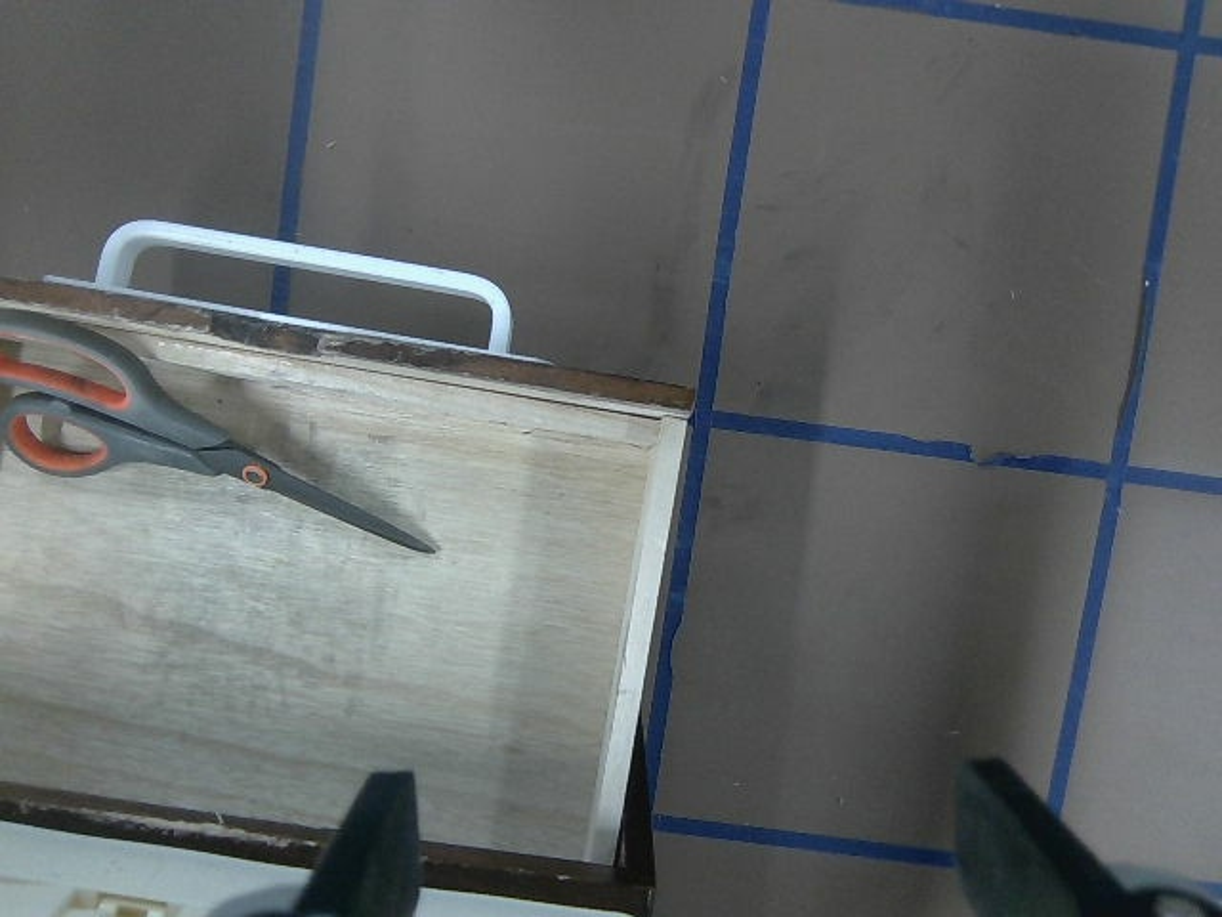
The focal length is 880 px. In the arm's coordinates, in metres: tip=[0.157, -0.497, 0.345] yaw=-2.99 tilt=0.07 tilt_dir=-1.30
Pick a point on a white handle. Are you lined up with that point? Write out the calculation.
White handle: at (128, 239)
Spot straight below the gripper: (652, 597)
Offset right in the image ~ -0.208 m
Offset up in the image ~ 0.145 m
Image right, in the arm's axes = (cos(yaw), sin(yaw)) = (cos(-2.99), sin(-2.99)) = (-0.989, -0.151)
Image up, in the arm's axes = (-sin(yaw), cos(yaw)) = (0.151, -0.989)
Move = offset right * image right + offset up * image up = -0.208 * (-0.989, -0.151) + 0.145 * (0.151, -0.989) = (0.228, -0.112) m
New position = tip + move = (0.157, -0.497) + (0.228, -0.112) = (0.385, -0.609) m
Distance to move = sqrt(0.228**2 + (-0.112)**2) = 0.254 m
Lined up (within 0.02 m)? 0.254 >= 0.02, so no
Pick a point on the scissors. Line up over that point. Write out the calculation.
Scissors: at (142, 428)
Spot straight below the gripper: (652, 597)
Offset right in the image ~ -0.205 m
Offset up in the image ~ 0.069 m
Image right, in the arm's axes = (cos(yaw), sin(yaw)) = (cos(-2.99), sin(-2.99)) = (-0.989, -0.151)
Image up, in the arm's axes = (-sin(yaw), cos(yaw)) = (0.151, -0.989)
Move = offset right * image right + offset up * image up = -0.205 * (-0.989, -0.151) + 0.069 * (0.151, -0.989) = (0.213, -0.037) m
New position = tip + move = (0.157, -0.497) + (0.213, -0.037) = (0.370, -0.534) m
Distance to move = sqrt(0.213**2 + (-0.037)**2) = 0.216 m
Already lined up (within 0.02 m)? 0.216 >= 0.02, so no
